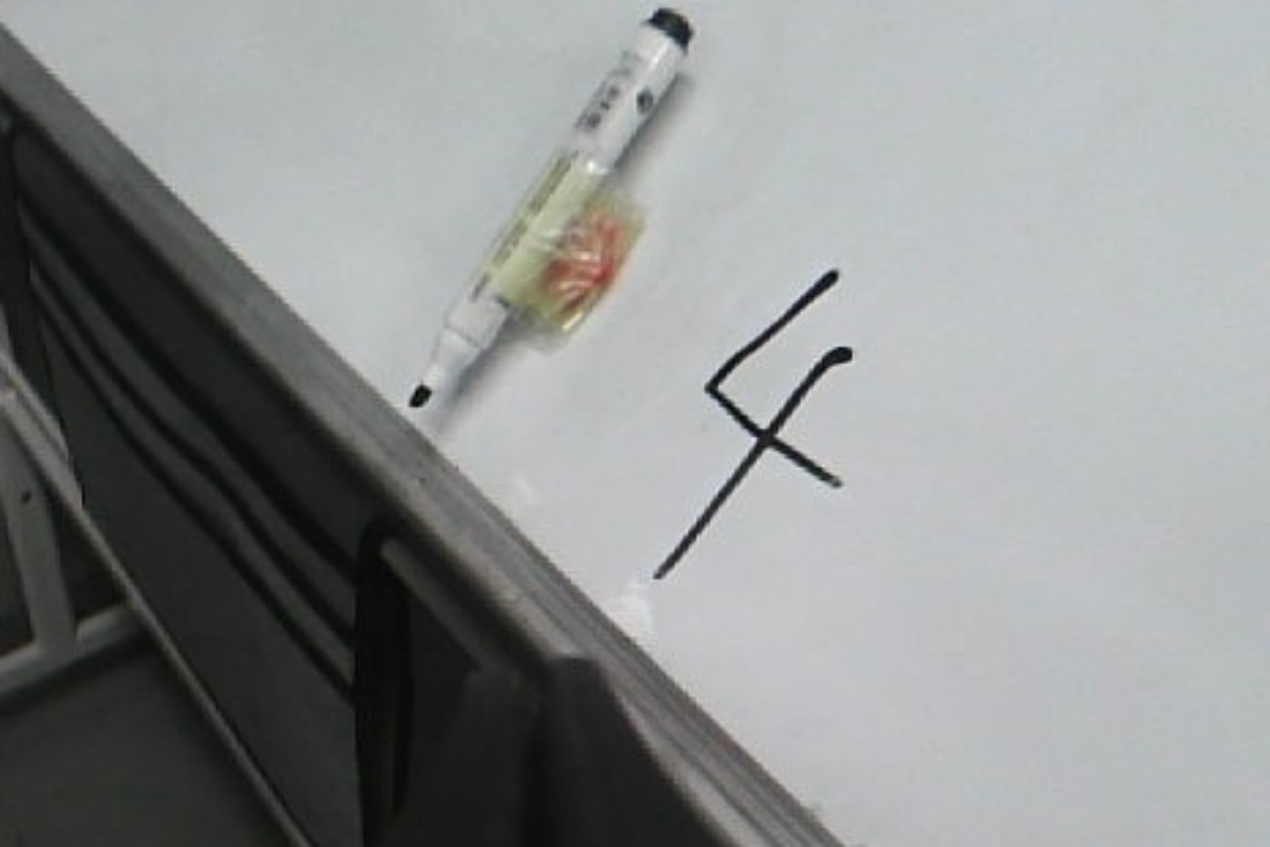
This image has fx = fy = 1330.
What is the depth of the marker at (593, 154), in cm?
37.2
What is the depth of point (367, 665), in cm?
57.8
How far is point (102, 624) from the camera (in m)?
1.350
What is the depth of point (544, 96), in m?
0.413
